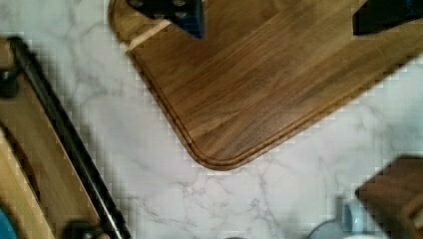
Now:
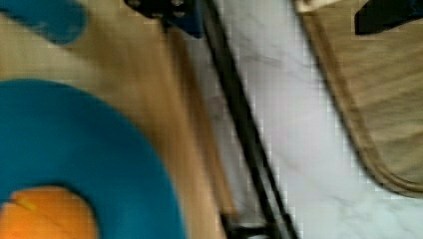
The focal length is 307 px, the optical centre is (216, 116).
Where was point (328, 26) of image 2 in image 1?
[147, 58]
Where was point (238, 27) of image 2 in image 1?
[86, 69]
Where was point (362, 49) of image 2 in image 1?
[174, 70]
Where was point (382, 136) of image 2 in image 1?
[197, 132]
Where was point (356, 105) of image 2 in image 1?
[177, 113]
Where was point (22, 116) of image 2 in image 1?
out of view
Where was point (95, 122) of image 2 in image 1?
out of view
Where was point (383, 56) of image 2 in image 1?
[189, 72]
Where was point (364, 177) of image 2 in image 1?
[195, 163]
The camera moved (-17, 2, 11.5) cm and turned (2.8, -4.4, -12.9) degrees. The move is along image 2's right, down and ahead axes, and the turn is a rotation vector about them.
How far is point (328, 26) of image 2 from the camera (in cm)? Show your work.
Same point in image 1: (147, 58)
Lens distortion: small
With the camera's turn undone = (147, 58) rotated by (-2.8, 4.4, 12.9) degrees = (184, 63)
Shift in x = 184 - 328 = -144 px
Pixels from centre = 184 - 216 = -32 px
Depth = (focal length * move right - pixels from centre * move ahead) / shift = (307 * (-17) - (-32) * 11.5) / (-144) = (-5219 - (-368)) / (-144) = -4851 / (-144) = 33.7 cm
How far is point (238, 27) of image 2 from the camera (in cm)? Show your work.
Same point in image 1: (86, 69)
Lens distortion: small
With the camera's turn undone = (86, 69) rotated by (-2.8, 4.4, 12.9) degrees = (125, 61)
Shift in x = 125 - 238 = -113 px
Pixels from centre = 125 - 216 = -91 px
Depth = (focal length * move right - pixels from centre * move ahead) / shift = (307 * (-17) - (-91) * 11.5) / (-113) = (-5219 - (-1046.5)) / (-113) = -4172.5 / (-113) = 36.9 cm
